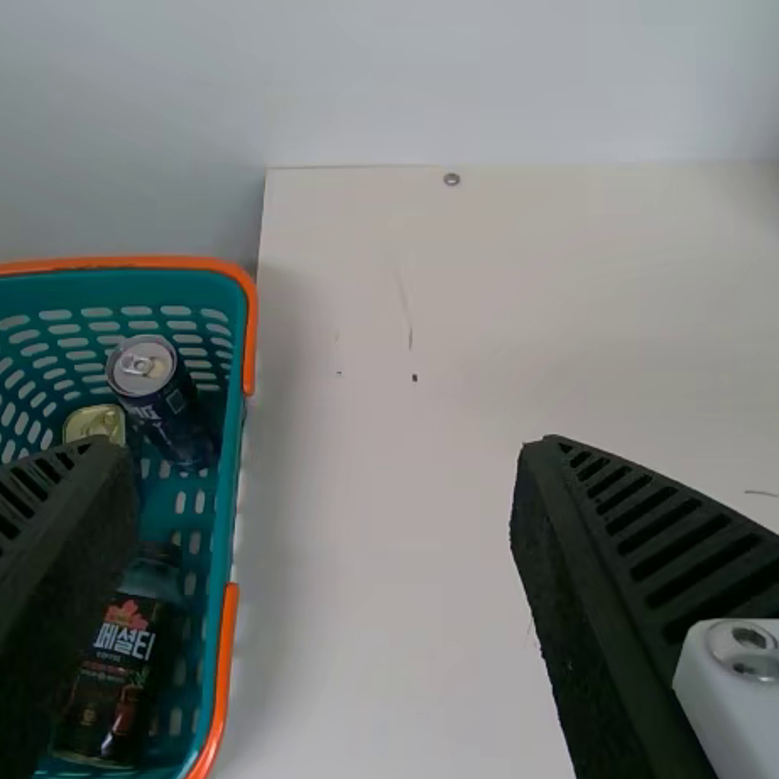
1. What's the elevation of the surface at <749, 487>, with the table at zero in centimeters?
0.0
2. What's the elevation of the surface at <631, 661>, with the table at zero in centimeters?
36.5
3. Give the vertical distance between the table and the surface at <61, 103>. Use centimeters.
8.3
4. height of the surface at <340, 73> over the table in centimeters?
9.7
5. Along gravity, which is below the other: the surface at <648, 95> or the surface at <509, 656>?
surface at <509, 656>
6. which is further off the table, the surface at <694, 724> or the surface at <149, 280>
surface at <694, 724>
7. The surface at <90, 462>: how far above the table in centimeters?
34.3
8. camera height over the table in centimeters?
44.4
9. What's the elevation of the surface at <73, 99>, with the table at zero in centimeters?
8.7
